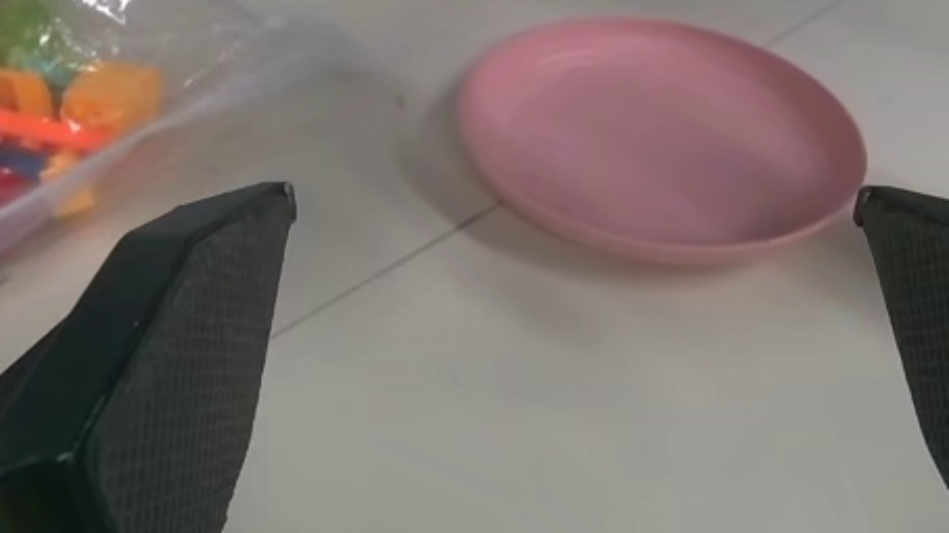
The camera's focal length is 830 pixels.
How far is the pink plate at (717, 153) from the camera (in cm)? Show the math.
Physical size ≈ 18.8 cm
Opposite edges: (458, 101), (860, 182)
Apparent size = √((860 − 458)² + (182 − 101)²) = 410 px
Distance from the camera = focal length × physical size / apparent size = 830 × 18.8 / 410 = 38.1 cm
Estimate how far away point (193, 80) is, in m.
0.34
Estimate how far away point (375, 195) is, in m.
0.37
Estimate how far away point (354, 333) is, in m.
0.31
